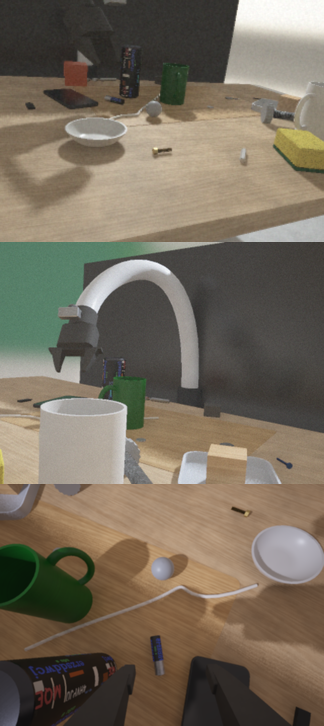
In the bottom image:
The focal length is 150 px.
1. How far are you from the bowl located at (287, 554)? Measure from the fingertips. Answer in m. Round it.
Something like 0.26 meters.
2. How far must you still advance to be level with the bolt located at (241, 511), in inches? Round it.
9 inches ahead.
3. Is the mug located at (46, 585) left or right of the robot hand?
From what I can see, left.
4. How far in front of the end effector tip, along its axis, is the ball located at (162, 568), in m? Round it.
The ball located at (162, 568): 0.13 meters.
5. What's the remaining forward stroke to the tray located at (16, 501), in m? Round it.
The tray located at (16, 501): 0.28 meters.
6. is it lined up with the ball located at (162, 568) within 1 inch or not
No
